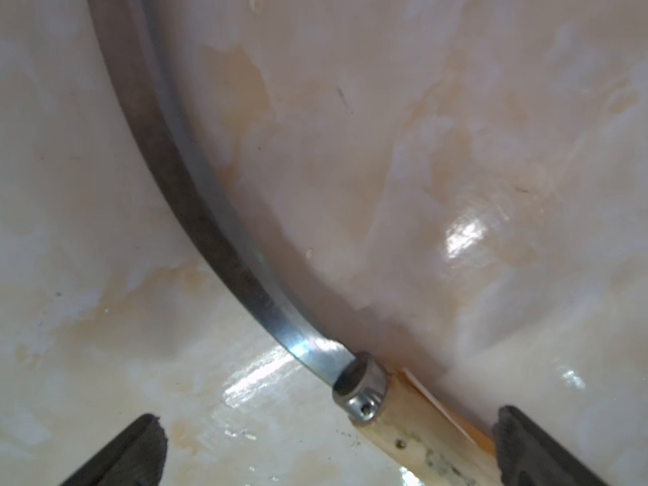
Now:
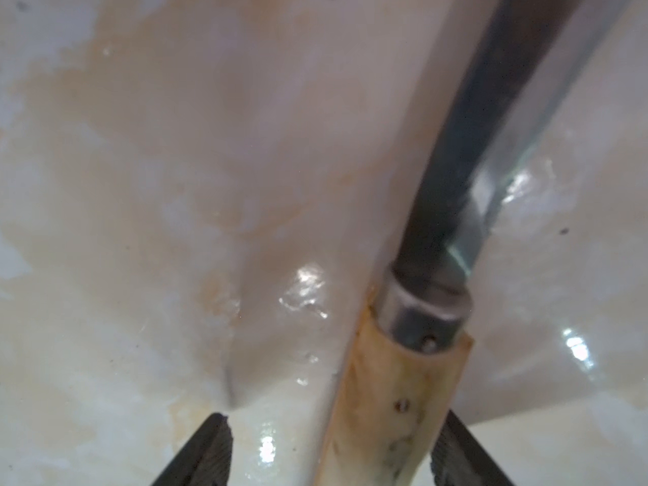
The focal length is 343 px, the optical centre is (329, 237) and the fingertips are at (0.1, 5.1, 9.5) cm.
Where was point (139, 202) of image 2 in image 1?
[127, 385]
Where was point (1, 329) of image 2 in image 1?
[24, 482]
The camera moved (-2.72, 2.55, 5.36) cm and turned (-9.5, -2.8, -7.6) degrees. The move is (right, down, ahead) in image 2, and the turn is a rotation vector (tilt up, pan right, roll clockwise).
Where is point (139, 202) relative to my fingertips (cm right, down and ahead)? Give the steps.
Match in image 1: (127, 385)
Lens distortion: small, but non-square pixels can throw off triangulation
Depth ≈ 7.6 cm
Right of the camera = (x - centre x) * depth / focal length = (139 - 329) * 7.6 / 343 = -4.2 cm
Down from the camera = (y - centre y) * depth / focal length = (202 - 237) * 7.6 / 343 = -0.8 cm
Offset = (right, down, depth) - fingertips = (-4.2, -0.8, 7.6) - (0.1, 5.1, 9.5) = (-4.3, -5.9, -1.9) cm
Would closing now pinch that exact spot? no
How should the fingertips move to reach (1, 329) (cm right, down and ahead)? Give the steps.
Match in image 1: (24, 482)
Lens distortion: small
With the camera's turn undone = (24, 482) rotated by (9.5, 2.8, 7.6) degrees = (54, 362)
Disparity in x = 54 - 1 = 53 px
Pixels from centre = 54 - 329 = -275 px
Depth = (focal length * move right - pixels from centre * move ahead) / disparity = (343 * (-2.72) - (-275) * 5.36) / 53 = (-932.96 - (-1474)) / 53 = 541.04 / 53 = 10.2 cm
Right of the camera ≈ -9.8 cm
Down from the camera ≈ 2.5 cm
Offset = (right, down, depth) - fingertips = (-9.8, 2.5, 10.2) - (0.1, 5.1, 9.5) = (-9.9, -2.6, 0.7) cm
Would closing now pinch that exact spot? no
